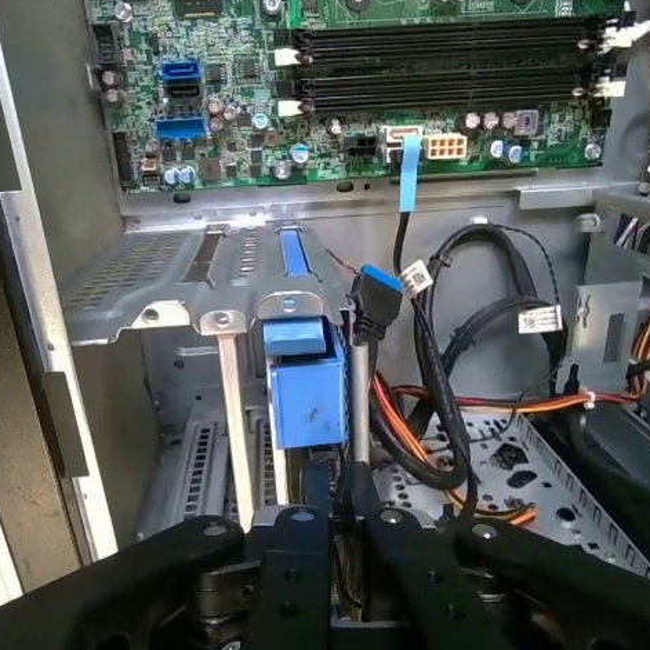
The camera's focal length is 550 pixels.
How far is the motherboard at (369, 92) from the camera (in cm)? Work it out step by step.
Real size ≈ 23.9 cm
Edge pixels: (101, 92), (616, 92)
Apparent size = 616 - 101 = 515 px
Depth = focal length · real size / apparent size = 550 · 23.9 / 515 = 25.5 cm
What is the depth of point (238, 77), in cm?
25.7
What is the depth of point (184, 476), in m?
0.278
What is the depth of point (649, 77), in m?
0.277
